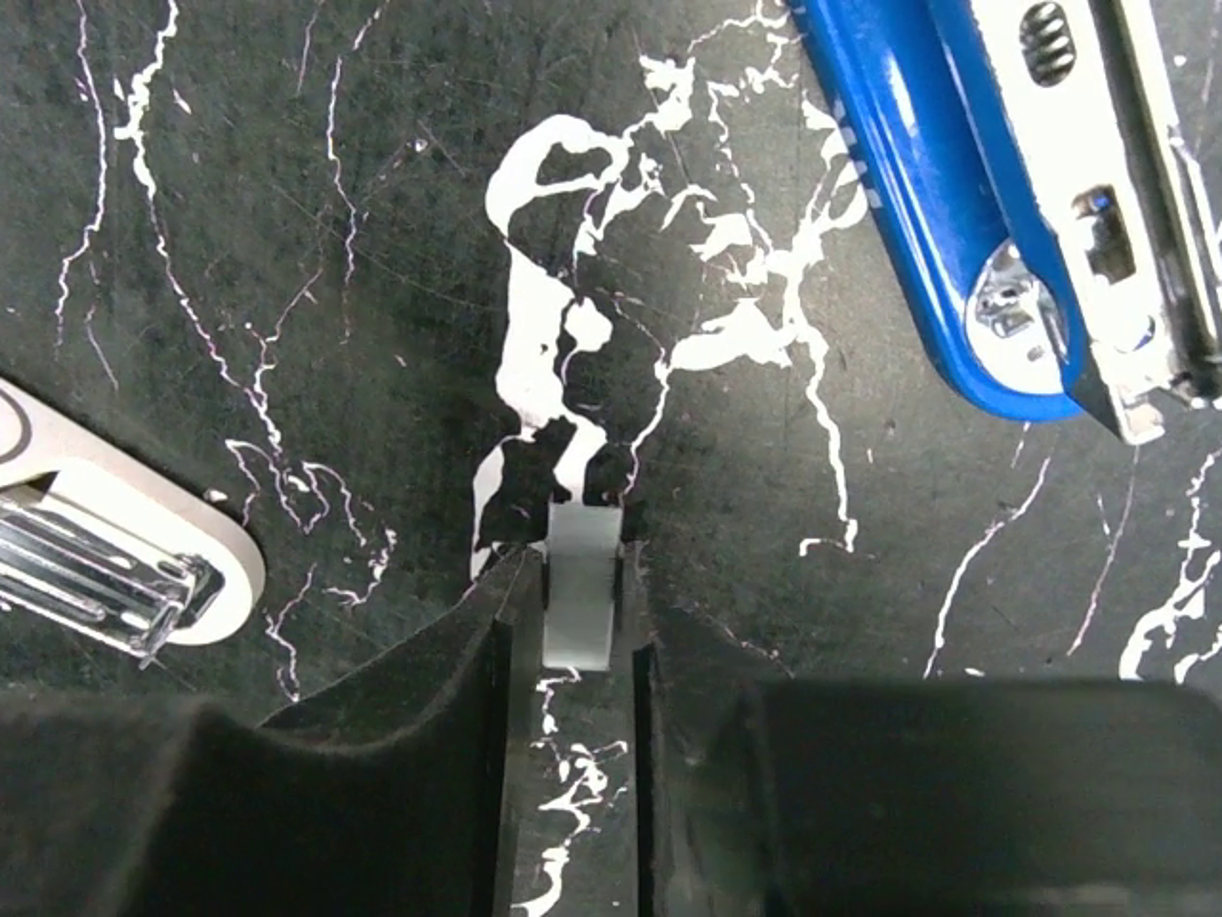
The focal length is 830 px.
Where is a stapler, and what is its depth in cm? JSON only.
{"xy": [1005, 113], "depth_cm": 9.0}
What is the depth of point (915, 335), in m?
0.13
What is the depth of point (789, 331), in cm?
13.3
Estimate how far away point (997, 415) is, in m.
0.14
